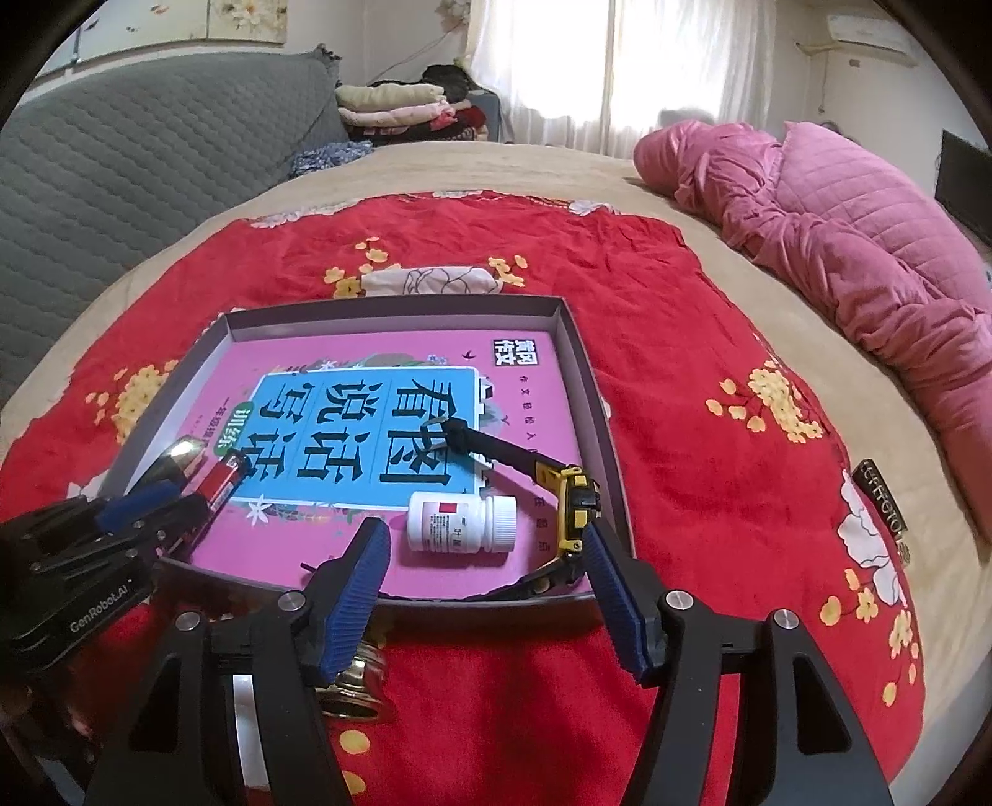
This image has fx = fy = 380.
Q: From this vantage point, how far off is the shallow grey tray? (in cm) A rough figure will do.
A: 23
Q: Give me the depth of the white pill bottle. (in cm) A rough figure will do.
A: 16
Q: how long the white pill bottle in real life
(in cm) A rough figure will do.
A: 5
